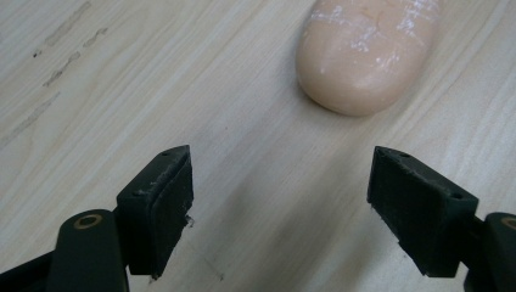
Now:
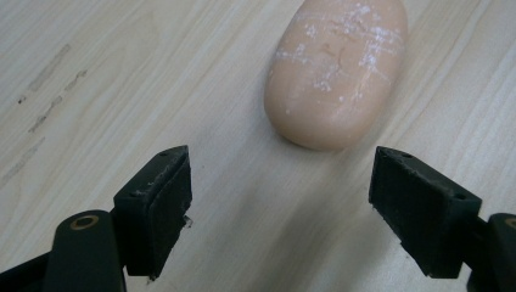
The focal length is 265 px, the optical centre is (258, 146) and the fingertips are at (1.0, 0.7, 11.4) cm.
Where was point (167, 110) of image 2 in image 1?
[190, 71]
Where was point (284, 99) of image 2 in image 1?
[319, 58]
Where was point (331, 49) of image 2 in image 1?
[369, 11]
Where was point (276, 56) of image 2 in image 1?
[311, 18]
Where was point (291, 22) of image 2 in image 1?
out of view
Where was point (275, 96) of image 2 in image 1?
[309, 56]
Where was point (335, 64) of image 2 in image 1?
[373, 26]
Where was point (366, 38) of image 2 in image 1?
[405, 3]
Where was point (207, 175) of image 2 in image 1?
[230, 137]
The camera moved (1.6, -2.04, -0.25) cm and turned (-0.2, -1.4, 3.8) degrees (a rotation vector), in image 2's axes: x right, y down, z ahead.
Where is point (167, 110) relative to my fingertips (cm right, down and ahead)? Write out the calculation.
Same point in image 1: (190, 71)
Lens distortion: small
With the camera's turn undone = (190, 71) rotated by (0.2, 1.4, -3.8) degrees = (192, 75)
Shift in y = 75 - 110 = -35 px
Pixels from centre = 75 - 146 = -71 px
Depth = (focal length × move down - pixels from centre × move ahead) / shift = (265 × (-2.04) - (-71) × (-0.25)) / (-35) = (-540.6 - 17.75) / (-35) = -558.35 / (-35) = 16.0 cm
Right of the camera = (x - centre x) × depth / focal length = (167 - 258) × 16.0 / 265 = -5.5 cm
Down from the camera = (y - centre y) × depth / focal length = (110 - 146) × 16.0 / 265 = -2.2 cm
From the fingertips = (right, down, depth) - fingertips = (-5.5, -2.2, 16.0) - (1.0, 0.7, 11.4) = (-6.5, -2.9, 4.6) cm
Would closing now pinch that exact spot? no
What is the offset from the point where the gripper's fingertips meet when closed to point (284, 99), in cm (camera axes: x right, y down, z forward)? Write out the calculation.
Same point in image 1: (319, 58)
Lens distortion: small
With the camera's turn undone = (319, 58) rotated by (0.2, 1.4, -3.8) degrees = (320, 52)
Shift in y = 52 - 99 = -47 px
Pixels from centre = 52 - 146 = -94 px
Depth = (focal length × move down - pixels from centre × move ahead) / shift = (265 × (-2.04) - (-94) × (-0.25)) / (-47) = (-540.6 - 23.5) / (-47) = -564.1 / (-47) = 12.0 cm
Right of the camera = (x - centre x) × depth / focal length = (284 - 258) × 12.0 / 265 = 1.2 cm
Down from the camera = (y - centre y) × depth / focal length = (99 - 146) × 12.0 / 265 = -2.1 cm
From the fingertips = (right, down, depth) - fingertips = (1.2, -2.1, 12.0) - (1.0, 0.7, 11.4) = (0.2, -2.8, 0.6) cm
Would closing now pinch that exact spot? no
